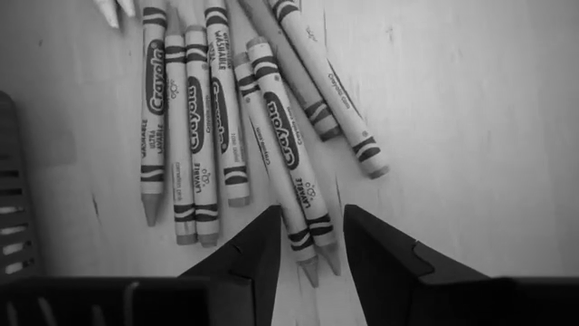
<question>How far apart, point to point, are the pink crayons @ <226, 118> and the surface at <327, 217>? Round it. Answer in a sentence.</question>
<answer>It's about 5 centimeters.</answer>
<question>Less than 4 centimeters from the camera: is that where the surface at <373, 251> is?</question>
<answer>nope</answer>
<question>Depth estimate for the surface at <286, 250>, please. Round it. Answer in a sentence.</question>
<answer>That's 11 centimeters.</answer>
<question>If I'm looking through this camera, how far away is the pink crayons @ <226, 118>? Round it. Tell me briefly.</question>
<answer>Somewhere near 11 centimeters.</answer>
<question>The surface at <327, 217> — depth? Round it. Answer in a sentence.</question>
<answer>I'd say 11 centimeters.</answer>
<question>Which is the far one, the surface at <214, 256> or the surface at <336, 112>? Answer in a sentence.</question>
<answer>The surface at <336, 112> sits farther back.</answer>
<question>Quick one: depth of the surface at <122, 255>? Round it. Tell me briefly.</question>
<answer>12 centimeters or so.</answer>
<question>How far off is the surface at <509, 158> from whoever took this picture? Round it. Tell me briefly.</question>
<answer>Looks like 11 centimeters.</answer>
